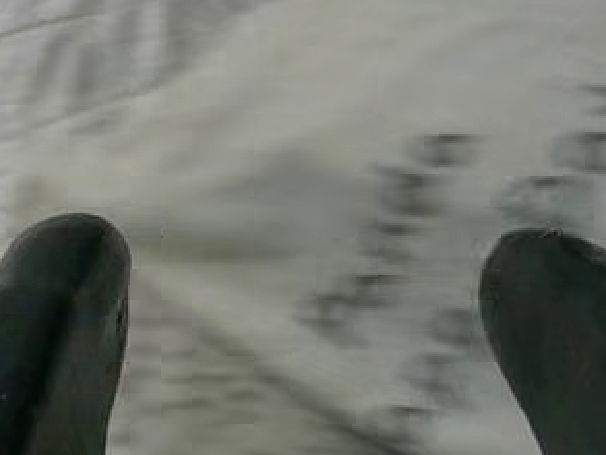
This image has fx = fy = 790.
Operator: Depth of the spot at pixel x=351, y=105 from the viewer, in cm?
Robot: Estimated at 29.8 cm.
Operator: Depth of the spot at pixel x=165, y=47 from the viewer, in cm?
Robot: Estimated at 51.8 cm.
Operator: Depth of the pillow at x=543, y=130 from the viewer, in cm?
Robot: Estimated at 27.2 cm.
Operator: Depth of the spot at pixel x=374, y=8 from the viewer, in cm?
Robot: Estimated at 32.7 cm.
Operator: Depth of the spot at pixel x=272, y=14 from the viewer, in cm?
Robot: Estimated at 35.3 cm.
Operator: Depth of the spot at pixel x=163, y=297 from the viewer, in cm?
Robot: Estimated at 32.9 cm.
